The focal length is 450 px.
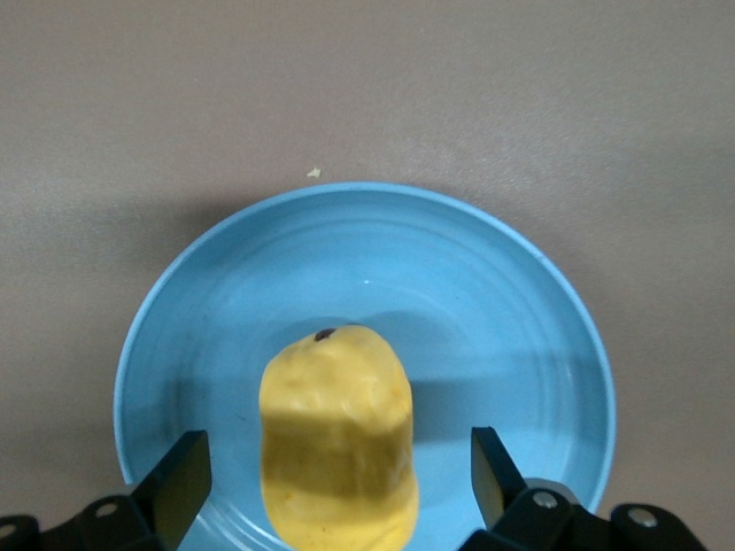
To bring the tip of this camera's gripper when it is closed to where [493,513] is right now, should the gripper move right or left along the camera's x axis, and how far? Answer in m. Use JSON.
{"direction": "right", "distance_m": 0.045}

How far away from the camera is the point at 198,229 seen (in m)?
0.18

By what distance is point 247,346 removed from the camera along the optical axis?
186mm

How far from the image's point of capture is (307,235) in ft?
0.56

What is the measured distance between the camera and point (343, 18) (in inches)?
6.67

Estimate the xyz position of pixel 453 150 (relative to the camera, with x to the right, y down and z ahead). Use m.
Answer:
(0.033, -0.050, 0.176)

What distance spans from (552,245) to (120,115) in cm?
18.3

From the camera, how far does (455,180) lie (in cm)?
17.8

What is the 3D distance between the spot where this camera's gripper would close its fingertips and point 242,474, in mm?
60

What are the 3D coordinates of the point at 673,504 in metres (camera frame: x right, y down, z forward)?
(0.135, 0.102, 0.197)

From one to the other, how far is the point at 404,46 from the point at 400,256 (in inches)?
3.19

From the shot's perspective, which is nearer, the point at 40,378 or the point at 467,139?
the point at 467,139

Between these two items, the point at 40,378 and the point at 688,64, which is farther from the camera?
the point at 40,378

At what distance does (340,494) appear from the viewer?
0.470 feet

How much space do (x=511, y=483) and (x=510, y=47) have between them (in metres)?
0.15

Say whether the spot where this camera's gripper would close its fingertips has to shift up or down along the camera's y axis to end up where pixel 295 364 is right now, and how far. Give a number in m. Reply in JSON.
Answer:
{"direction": "up", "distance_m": 0.030}

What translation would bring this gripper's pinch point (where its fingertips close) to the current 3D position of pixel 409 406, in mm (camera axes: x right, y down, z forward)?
(24, -15, -9)

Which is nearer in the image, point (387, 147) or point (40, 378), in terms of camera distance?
point (387, 147)

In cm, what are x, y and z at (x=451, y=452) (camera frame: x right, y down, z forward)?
(3.5, 7.5, 18.9)

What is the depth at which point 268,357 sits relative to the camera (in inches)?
7.35

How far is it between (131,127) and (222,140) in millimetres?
38

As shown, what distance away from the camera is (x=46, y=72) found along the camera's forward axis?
177 mm

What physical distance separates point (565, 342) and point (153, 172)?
0.585 ft

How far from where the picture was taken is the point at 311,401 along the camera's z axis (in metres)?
0.14

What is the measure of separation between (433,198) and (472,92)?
0.156ft
